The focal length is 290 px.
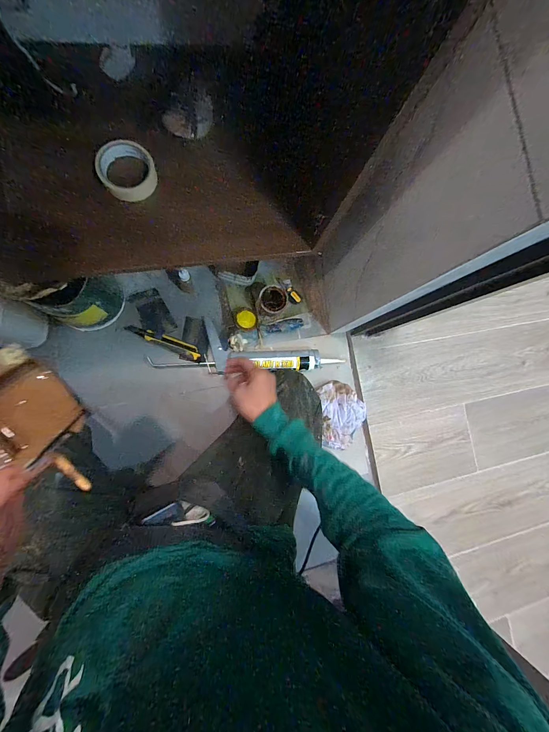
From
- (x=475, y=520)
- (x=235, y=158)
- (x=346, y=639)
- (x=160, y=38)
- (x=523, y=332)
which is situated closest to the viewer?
(x=346, y=639)

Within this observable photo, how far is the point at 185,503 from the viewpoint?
1.511 ft

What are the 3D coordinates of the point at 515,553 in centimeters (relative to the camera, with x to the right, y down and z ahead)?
(70.3, 54.6, 84.6)

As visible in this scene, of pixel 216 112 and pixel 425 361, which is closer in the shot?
pixel 216 112

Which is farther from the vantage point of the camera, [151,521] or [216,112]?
[216,112]

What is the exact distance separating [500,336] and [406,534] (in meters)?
0.827

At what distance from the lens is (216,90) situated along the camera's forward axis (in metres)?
0.518

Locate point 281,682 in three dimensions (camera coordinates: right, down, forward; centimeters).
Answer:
(0.9, 37.9, 34.7)

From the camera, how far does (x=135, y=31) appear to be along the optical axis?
45.2cm

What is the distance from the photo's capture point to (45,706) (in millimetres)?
288

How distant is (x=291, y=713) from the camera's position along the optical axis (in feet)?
1.075

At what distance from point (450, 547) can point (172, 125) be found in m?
1.208

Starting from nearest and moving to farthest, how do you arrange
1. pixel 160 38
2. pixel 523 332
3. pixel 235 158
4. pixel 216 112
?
1. pixel 160 38
2. pixel 216 112
3. pixel 235 158
4. pixel 523 332

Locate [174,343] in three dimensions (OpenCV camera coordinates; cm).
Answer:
(-25.2, -5.6, 73.1)

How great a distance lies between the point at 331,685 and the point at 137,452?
552 millimetres

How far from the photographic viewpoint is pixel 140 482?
2.161 ft

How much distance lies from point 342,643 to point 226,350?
1.913 feet

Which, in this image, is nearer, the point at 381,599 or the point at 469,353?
the point at 381,599

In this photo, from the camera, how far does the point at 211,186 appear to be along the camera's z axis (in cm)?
62.4

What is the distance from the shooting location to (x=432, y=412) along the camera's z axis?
0.840 metres

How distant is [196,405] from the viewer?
0.733 meters

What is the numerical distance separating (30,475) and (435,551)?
0.433m

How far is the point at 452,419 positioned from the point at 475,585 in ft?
1.671
